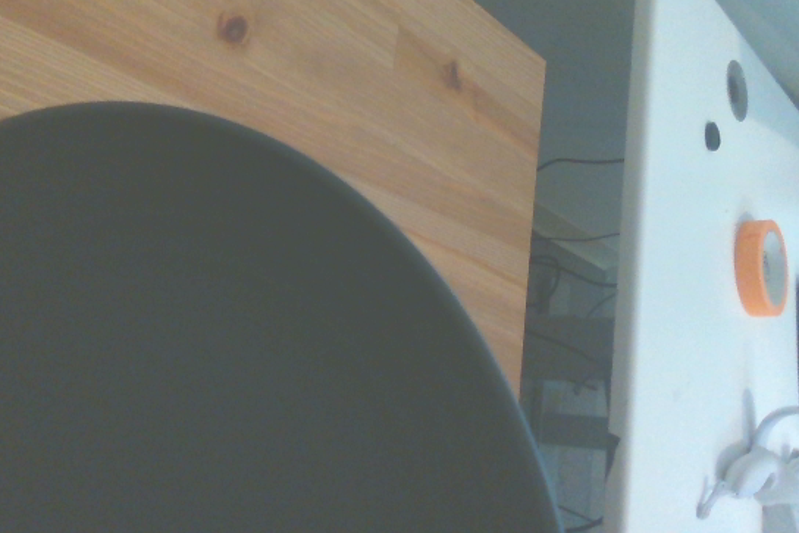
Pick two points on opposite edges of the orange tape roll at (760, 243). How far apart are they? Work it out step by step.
Real span: about 10.0 cm
Opposite edges: (762, 220), (762, 316)
Span in the image = 316 - 220 = 96 px
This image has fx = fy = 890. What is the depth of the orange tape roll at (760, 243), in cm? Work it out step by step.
Distance = focal length * real span / span in the image = 890 * 10.0 / 96 = 92.7 cm
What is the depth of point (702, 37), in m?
0.91
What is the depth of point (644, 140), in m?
0.79
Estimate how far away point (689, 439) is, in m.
0.81
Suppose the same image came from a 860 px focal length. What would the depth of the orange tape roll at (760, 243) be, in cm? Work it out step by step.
Distance = focal length * real span / span in the image = 860 * 10.0 / 96 = 89.6 cm
